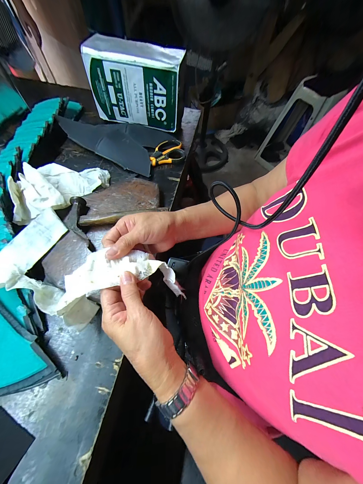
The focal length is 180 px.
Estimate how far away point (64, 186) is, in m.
0.343
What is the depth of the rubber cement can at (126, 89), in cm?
47.9
